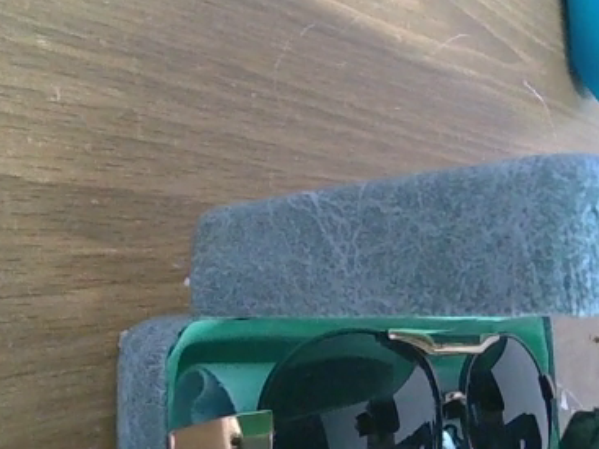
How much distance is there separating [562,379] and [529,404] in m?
0.105

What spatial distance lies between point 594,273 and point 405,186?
2.3 centimetres

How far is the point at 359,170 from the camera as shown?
0.572ft

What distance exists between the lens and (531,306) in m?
0.062

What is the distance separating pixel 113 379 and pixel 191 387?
18 millimetres

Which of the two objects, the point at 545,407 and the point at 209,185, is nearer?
the point at 209,185

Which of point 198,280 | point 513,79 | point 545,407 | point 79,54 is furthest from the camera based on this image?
point 513,79

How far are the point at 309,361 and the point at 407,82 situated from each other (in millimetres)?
113

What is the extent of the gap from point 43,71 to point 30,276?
1.37 inches

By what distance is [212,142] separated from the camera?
0.137 meters

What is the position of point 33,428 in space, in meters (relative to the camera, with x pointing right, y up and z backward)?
(-0.042, -0.033, -0.100)

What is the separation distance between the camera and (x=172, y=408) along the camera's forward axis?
3.97 inches

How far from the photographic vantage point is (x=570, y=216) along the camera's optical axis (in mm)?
62

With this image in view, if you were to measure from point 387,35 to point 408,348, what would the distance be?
10.1 cm

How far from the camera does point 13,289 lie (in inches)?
4.00

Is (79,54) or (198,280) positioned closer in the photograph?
(198,280)

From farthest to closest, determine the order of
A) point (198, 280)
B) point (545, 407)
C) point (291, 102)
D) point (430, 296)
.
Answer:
1. point (545, 407)
2. point (291, 102)
3. point (198, 280)
4. point (430, 296)

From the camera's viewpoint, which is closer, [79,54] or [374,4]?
[79,54]

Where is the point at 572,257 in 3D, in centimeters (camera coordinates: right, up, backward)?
(2.6, -0.3, -6.1)

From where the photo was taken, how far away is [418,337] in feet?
0.452

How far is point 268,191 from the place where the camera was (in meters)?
0.147

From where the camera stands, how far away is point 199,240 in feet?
0.320

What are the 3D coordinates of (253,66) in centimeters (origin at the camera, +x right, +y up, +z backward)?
(-1.0, 3.5, -14.9)
